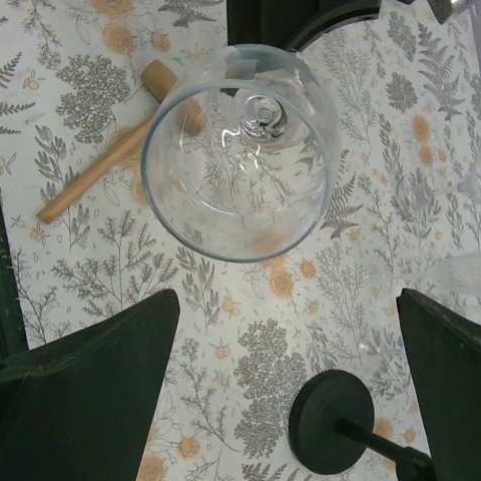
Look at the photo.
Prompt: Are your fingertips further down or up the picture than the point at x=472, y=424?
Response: The fingertips are further up in the picture.

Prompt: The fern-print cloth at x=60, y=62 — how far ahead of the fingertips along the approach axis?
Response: The fern-print cloth is 10.3 in ahead.

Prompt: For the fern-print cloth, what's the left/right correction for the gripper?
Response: Just about 8.0 in to the left.

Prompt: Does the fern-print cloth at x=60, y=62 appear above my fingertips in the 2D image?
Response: Yes.

